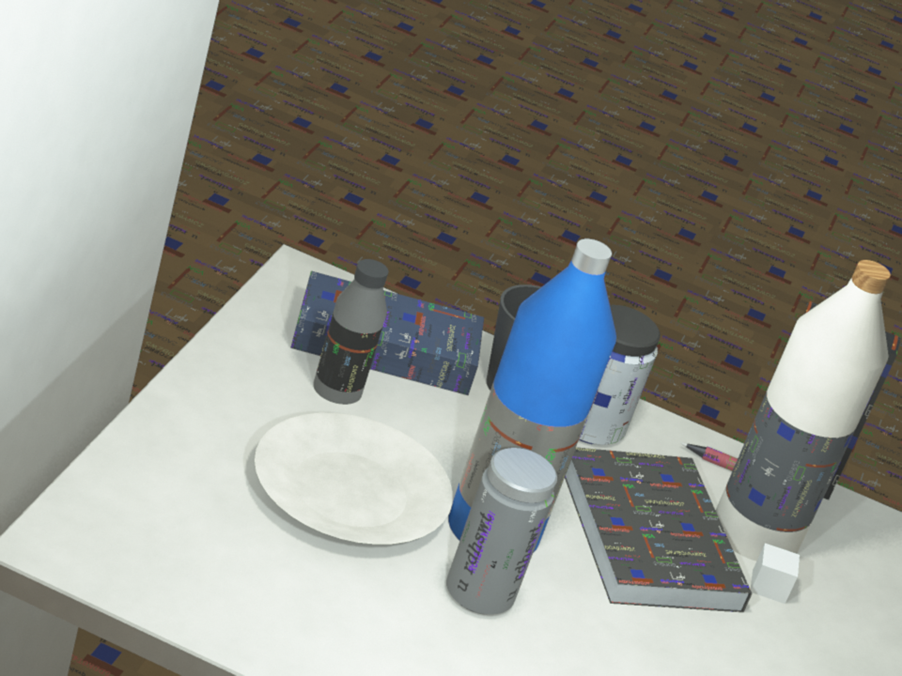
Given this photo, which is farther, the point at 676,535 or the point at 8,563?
the point at 676,535

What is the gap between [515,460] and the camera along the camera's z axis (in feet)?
5.790

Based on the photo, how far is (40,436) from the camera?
2.163 meters

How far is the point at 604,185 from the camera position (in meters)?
4.575

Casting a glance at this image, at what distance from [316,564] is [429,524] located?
0.388 feet

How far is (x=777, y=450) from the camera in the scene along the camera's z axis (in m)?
1.922

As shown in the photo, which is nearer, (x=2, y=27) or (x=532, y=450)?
(x=2, y=27)

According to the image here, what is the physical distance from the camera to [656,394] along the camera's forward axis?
394.4 cm

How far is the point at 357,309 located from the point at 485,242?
2.291 metres

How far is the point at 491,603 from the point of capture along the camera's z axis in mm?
1802

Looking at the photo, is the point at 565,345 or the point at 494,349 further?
the point at 494,349

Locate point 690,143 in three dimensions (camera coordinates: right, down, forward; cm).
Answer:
(55.5, -45.3, 485.7)

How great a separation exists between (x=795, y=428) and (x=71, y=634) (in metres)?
1.077

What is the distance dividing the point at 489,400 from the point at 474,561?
145 mm

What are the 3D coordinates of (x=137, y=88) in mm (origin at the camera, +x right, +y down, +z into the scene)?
(-301, -240, 2010)

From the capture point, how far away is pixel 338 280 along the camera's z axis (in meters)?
2.122

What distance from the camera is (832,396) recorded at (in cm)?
187.7
